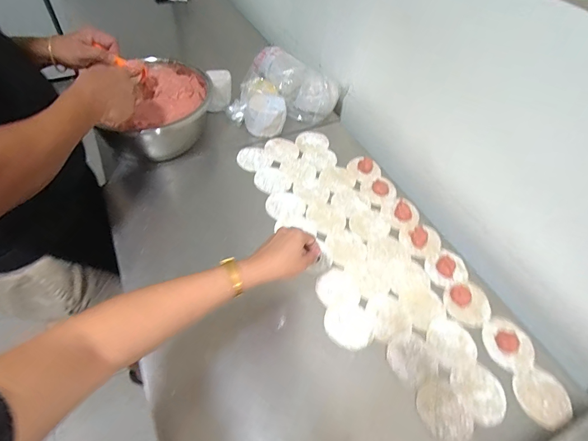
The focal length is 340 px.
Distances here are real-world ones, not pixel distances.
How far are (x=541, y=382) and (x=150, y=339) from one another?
58.2cm

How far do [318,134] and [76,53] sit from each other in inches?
21.72

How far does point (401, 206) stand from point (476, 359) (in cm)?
30.3

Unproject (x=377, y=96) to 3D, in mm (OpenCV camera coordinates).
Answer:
(212, -317, 891)

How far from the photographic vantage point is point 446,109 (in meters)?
0.80

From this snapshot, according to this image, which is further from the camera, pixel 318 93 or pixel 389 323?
pixel 318 93

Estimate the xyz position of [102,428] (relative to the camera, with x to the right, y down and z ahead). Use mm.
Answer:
(-611, 664, 1046)

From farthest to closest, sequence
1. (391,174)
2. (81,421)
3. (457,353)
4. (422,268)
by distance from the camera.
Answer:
(81,421) > (391,174) > (422,268) > (457,353)

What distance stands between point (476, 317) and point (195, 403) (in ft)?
1.58

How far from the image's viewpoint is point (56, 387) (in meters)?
0.25

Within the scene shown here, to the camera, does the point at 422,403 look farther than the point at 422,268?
No

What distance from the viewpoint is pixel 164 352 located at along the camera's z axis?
0.50 metres

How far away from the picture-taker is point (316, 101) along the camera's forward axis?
0.86m

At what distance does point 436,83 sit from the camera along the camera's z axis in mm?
808

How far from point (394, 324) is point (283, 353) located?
0.629ft

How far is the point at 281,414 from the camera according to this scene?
0.50 meters

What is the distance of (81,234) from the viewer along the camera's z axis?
81.3 centimetres

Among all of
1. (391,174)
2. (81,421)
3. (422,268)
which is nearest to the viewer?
(422,268)

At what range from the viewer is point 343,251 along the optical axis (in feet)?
2.18

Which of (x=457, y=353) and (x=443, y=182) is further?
(x=443, y=182)

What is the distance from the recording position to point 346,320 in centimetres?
58.1

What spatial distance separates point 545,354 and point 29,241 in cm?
102.5

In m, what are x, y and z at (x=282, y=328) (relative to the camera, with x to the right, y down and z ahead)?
(-0.020, 0.177, 0.563)
